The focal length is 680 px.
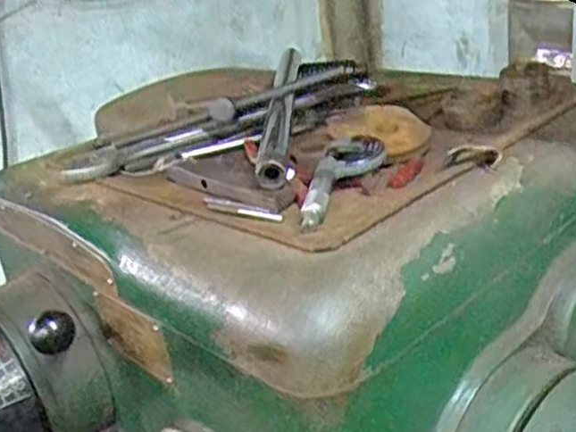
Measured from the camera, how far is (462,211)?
471mm

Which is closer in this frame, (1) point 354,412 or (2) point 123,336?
(1) point 354,412

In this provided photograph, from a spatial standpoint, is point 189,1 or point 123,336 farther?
point 189,1

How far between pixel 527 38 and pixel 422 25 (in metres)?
0.366

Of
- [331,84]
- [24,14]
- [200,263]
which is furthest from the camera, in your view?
[24,14]

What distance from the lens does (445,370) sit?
45.2 cm

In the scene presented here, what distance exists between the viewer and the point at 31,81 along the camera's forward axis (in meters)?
1.841

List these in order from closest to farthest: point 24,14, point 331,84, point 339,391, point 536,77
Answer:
point 339,391 < point 536,77 < point 331,84 < point 24,14

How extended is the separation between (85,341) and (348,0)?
1.762 m

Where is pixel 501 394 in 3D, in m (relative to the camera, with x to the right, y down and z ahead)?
(0.145, 0.121, 0.457)

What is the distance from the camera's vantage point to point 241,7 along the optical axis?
2.073m

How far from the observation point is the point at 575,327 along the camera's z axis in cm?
51.7

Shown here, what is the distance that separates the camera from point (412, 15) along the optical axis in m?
2.007

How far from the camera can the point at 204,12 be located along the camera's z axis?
2025 millimetres

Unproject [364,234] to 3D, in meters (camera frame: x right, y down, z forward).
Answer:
(0.051, 0.012, 0.451)

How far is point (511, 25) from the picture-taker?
1.727m

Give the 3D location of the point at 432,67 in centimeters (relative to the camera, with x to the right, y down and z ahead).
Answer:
(43.6, -44.8, 203.2)

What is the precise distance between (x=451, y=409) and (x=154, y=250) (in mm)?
236

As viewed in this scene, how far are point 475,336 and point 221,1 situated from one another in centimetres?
176.2

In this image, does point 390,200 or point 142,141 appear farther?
point 142,141

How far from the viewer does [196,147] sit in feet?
2.203

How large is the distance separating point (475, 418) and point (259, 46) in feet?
5.997

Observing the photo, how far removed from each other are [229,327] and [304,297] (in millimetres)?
56
